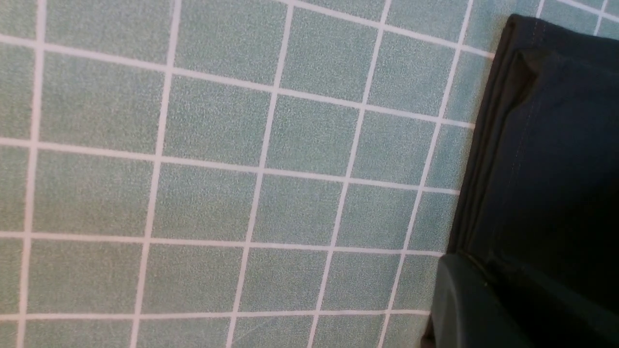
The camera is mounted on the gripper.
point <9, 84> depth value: 7 inches
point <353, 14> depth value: 8 inches
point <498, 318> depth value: 3 inches
